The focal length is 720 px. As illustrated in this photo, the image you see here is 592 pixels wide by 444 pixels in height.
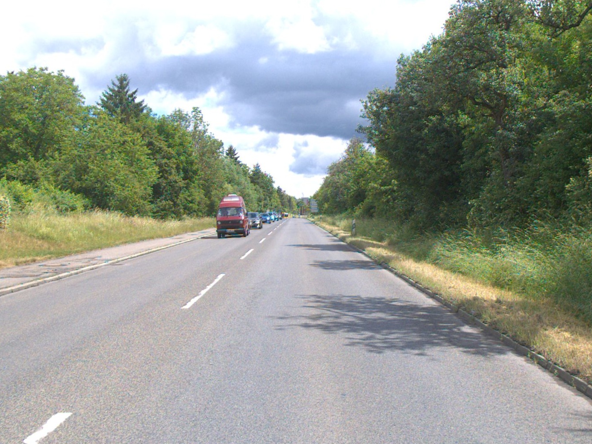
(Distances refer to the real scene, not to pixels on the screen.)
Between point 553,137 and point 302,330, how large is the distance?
11704 mm

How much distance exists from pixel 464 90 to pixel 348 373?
629 inches

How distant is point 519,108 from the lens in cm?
2445

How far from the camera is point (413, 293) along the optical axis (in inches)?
538

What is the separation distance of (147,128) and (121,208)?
1184 centimetres

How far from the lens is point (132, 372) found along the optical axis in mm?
6817

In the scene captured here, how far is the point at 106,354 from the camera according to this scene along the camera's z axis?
25.2 ft

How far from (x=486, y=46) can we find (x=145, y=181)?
40.9 m

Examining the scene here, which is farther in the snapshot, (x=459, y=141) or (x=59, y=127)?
(x=59, y=127)

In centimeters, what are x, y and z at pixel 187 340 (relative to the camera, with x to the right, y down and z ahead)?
(-127, 133, 850)

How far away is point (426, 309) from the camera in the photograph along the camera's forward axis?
1144 centimetres

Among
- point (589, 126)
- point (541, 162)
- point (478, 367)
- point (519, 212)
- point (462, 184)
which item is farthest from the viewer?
point (462, 184)

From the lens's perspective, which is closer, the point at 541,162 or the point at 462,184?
the point at 541,162

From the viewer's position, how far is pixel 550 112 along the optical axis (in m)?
22.1

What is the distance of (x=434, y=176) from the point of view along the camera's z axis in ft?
95.1

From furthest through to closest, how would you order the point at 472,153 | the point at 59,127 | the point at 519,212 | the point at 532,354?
1. the point at 59,127
2. the point at 472,153
3. the point at 519,212
4. the point at 532,354

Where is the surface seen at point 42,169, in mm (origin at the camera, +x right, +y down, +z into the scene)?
(-21232, -4242, 60951)

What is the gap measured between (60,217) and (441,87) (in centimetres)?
2491

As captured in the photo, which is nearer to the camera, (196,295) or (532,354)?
(532,354)

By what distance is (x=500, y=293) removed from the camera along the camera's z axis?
12.7 meters

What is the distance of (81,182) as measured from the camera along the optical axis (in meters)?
52.0

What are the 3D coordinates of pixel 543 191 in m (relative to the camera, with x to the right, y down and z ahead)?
(6.99, -0.83, 20.12)

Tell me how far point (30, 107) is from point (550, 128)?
57.5 meters
